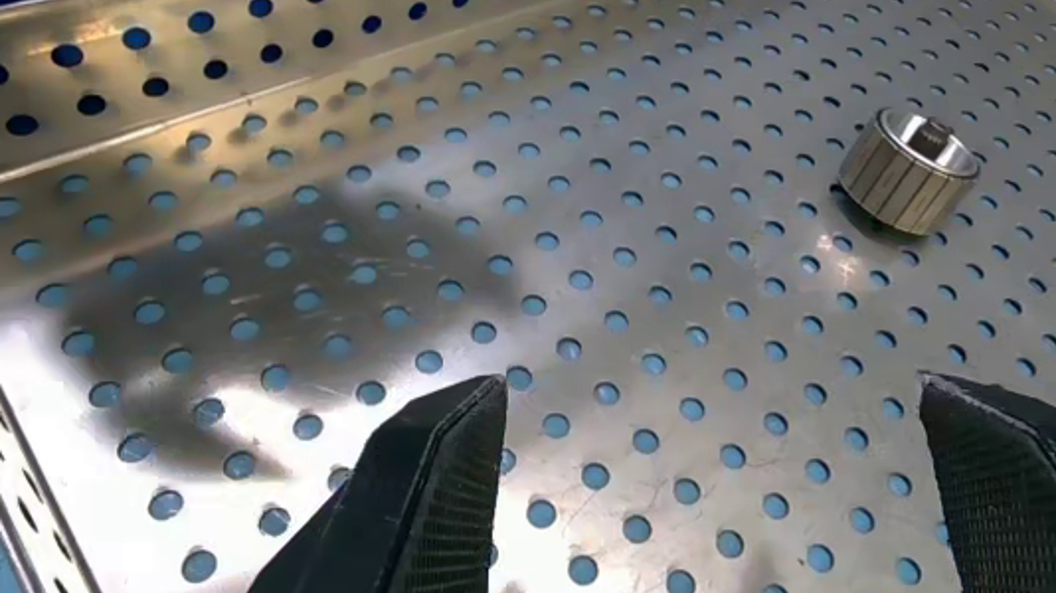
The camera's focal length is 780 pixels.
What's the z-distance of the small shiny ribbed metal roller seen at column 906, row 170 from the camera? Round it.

22 centimetres.

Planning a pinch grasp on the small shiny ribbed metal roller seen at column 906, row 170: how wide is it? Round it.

3 centimetres.

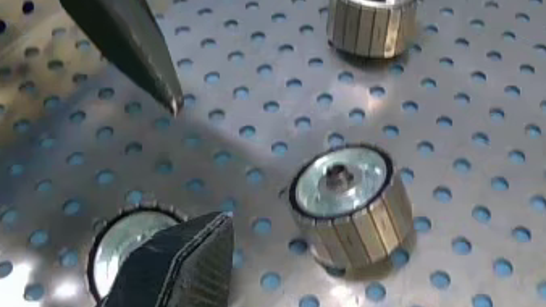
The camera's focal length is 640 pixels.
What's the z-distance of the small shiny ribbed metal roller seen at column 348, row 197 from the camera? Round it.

19 centimetres.

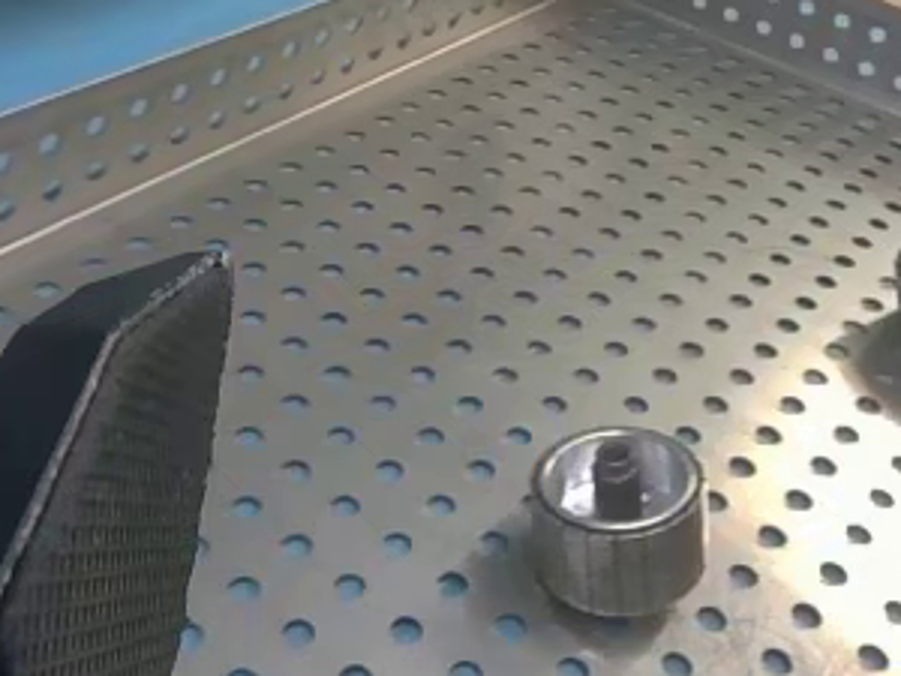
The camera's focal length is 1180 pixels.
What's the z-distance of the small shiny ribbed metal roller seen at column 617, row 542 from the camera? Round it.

23 centimetres.

